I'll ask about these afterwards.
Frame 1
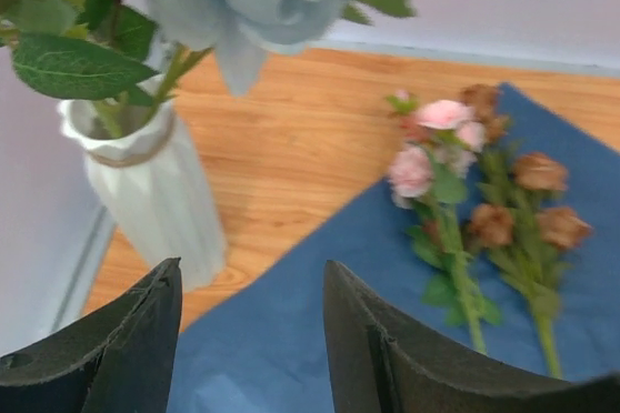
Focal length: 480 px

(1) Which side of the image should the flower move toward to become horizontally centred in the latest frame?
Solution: left
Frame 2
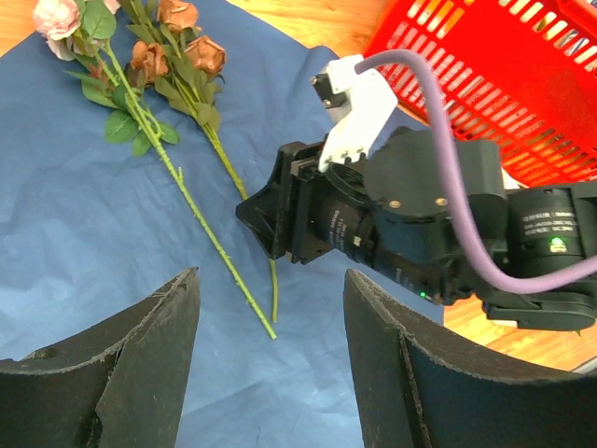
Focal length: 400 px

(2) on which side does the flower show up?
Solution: left
